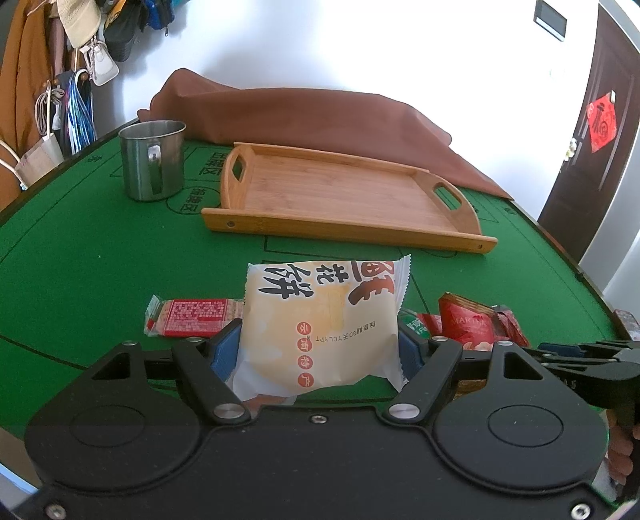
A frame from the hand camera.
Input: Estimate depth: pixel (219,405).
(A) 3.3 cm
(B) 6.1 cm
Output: B
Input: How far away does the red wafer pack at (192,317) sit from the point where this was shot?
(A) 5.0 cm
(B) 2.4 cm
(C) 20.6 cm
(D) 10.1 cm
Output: C
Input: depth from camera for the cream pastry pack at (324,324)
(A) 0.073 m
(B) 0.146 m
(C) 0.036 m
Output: B
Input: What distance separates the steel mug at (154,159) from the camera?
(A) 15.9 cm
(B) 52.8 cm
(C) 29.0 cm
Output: C
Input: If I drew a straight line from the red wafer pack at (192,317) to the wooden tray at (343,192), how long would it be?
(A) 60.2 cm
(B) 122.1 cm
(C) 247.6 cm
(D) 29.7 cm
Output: D
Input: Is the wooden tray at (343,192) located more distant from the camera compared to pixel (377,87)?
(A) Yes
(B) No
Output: B
